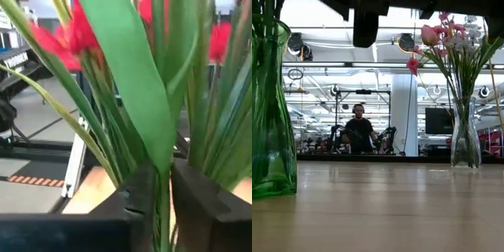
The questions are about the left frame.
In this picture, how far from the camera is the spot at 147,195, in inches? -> Close to 2.7 in.
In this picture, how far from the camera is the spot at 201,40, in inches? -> Close to 3.9 in.
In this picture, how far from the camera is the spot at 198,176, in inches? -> Close to 3.2 in.
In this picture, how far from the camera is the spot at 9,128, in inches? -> Close to 21.3 in.
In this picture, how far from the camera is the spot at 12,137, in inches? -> Close to 21.6 in.
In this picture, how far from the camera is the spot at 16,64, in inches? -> Close to 21.5 in.
